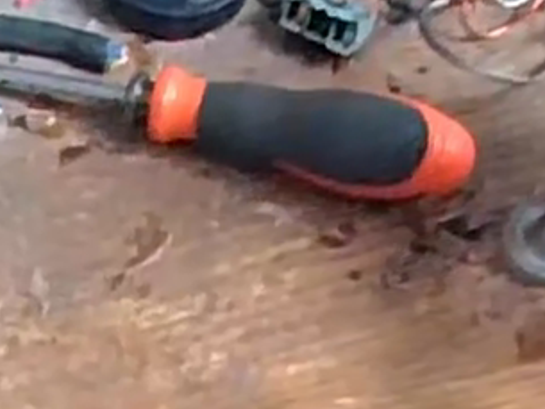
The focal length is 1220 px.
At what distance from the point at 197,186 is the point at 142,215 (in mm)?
21

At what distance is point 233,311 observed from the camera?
386 mm

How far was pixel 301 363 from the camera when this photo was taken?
0.379m

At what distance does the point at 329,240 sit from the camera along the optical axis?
0.401 meters

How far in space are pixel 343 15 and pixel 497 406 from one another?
0.143 m

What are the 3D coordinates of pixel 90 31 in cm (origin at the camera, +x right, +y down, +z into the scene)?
(-6.5, -6.2, 43.7)

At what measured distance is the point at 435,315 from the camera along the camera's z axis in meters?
0.388

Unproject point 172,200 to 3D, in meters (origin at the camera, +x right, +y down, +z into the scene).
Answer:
(-0.033, -0.001, 0.404)

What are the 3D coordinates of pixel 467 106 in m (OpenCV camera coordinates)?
(0.064, -0.033, 0.430)

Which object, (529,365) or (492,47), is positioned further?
(492,47)

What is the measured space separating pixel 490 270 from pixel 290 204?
0.066 metres

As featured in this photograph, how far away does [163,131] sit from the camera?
1.316 ft

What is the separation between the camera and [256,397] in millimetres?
372

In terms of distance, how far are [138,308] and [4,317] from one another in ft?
0.140

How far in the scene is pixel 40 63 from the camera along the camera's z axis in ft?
1.412

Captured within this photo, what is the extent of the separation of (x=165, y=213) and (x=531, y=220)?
0.376 feet

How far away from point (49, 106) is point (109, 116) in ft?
0.071

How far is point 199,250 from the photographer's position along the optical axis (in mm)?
395

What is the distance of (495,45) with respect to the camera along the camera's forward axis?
0.452 m
